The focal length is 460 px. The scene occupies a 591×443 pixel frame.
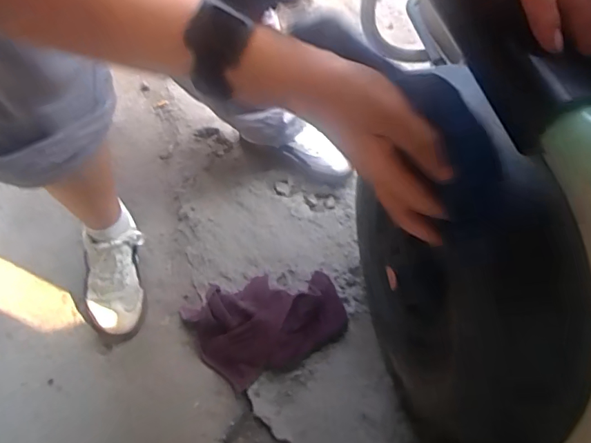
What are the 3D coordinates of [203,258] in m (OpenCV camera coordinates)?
(-0.167, 0.067, 0.846)

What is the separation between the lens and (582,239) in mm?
356

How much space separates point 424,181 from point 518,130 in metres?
0.060

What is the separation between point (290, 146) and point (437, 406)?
524mm

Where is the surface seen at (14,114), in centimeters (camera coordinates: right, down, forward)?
(-29.2, -11.1, 48.4)

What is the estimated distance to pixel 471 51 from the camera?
0.285m

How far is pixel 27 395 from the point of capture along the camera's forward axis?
711 millimetres

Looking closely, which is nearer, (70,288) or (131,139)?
(70,288)

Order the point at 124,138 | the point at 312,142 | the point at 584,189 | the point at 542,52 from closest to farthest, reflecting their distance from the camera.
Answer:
the point at 542,52
the point at 584,189
the point at 312,142
the point at 124,138

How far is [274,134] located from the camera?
849mm

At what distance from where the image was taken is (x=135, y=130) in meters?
1.010

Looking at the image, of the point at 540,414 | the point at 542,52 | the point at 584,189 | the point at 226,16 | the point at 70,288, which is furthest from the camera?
the point at 70,288

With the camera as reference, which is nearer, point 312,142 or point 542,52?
point 542,52

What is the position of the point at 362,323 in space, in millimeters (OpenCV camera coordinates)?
(113, 171, 781)

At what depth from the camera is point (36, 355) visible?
0.738 m

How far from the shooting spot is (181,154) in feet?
3.163

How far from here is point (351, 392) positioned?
0.728 metres

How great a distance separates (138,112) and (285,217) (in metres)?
0.449

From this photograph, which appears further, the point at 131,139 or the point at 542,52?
the point at 131,139

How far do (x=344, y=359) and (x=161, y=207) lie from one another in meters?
0.472

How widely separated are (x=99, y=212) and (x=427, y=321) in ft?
1.650

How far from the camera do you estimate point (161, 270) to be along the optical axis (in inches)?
33.27

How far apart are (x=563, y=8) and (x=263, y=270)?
64.5 centimetres
